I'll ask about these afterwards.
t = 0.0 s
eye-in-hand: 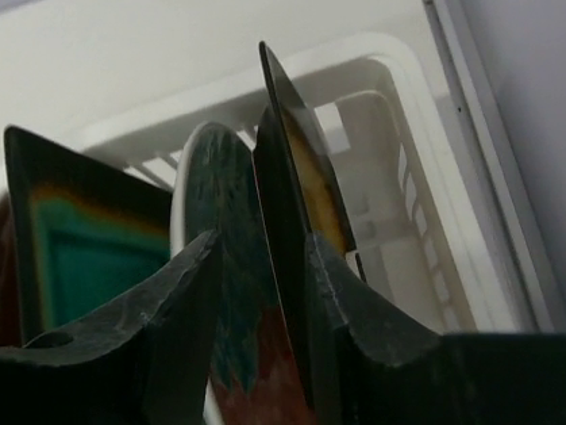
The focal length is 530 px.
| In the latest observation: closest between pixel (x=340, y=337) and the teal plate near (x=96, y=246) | Pixel (x=340, y=337) |
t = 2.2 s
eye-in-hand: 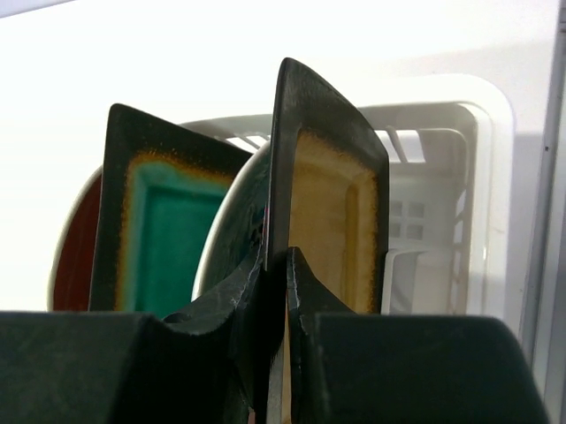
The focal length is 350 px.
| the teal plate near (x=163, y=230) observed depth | 0.242 m |
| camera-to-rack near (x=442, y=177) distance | 0.295 m |
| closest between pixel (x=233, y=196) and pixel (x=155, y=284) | Pixel (x=233, y=196) |
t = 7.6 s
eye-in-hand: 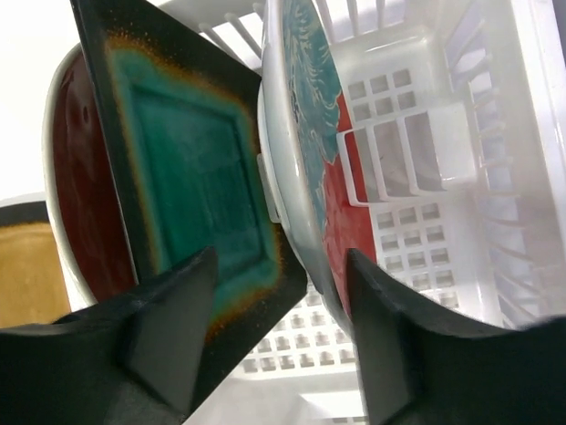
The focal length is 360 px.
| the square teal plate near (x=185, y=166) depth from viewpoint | 0.221 m |
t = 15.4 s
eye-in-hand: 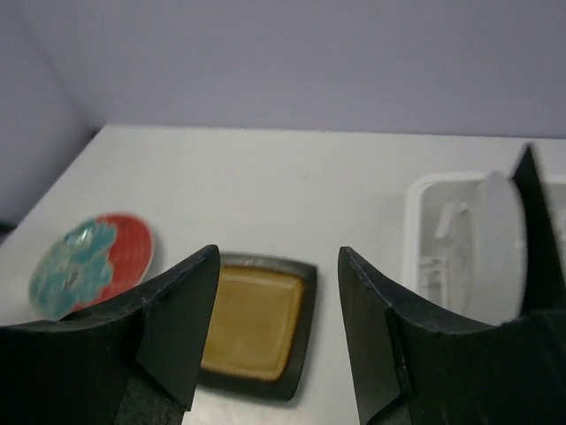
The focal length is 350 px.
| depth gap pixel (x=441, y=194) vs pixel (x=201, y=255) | 0.318 m |
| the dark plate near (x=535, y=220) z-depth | 0.311 m |
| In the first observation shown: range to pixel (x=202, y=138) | 0.256 m |
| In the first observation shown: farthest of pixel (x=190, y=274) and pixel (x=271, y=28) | Pixel (x=271, y=28) |
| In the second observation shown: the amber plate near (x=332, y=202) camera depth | 0.183 m |
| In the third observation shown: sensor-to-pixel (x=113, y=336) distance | 0.067 m |
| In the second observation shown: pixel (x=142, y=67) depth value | 0.498 m |
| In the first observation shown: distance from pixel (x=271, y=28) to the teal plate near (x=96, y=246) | 0.263 m |
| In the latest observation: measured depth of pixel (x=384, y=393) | 0.074 m |
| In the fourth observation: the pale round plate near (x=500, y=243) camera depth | 0.316 m |
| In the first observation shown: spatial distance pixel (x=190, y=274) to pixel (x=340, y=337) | 0.042 m |
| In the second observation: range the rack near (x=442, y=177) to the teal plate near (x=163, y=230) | 0.228 m |
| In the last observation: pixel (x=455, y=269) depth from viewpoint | 0.422 m |
